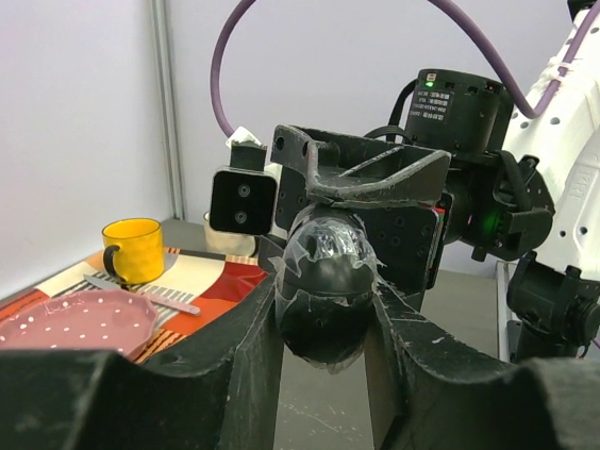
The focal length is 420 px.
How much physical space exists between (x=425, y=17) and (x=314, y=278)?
0.703 m

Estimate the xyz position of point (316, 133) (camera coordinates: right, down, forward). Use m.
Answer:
(0.009, -0.050, 0.226)

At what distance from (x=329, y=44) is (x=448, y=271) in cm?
46.9

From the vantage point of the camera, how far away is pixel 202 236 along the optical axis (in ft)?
2.895

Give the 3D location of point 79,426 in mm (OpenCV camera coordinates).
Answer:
(-17, 15, 32)

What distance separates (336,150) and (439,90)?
90 mm

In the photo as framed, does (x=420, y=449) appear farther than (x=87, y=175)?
No

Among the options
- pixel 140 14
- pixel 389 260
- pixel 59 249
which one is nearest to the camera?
pixel 389 260

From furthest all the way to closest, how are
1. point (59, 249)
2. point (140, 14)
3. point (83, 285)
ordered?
point (140, 14) > point (59, 249) > point (83, 285)

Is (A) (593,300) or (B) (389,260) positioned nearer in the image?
(B) (389,260)

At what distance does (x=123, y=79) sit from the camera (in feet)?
2.747

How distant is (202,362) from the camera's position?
7.3 cm

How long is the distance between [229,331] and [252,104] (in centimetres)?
82.1

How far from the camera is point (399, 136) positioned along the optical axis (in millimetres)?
270

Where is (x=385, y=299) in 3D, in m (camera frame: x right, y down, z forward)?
(0.024, 0.020, 0.113)

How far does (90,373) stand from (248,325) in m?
0.062

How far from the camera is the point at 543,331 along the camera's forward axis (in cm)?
43.6

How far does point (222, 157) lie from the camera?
3.091ft

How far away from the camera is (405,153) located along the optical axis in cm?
18.6

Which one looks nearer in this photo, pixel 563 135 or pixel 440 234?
pixel 440 234

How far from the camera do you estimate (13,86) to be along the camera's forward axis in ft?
2.122

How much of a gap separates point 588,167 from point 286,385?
15.50 inches

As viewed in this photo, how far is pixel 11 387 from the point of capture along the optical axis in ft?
0.111
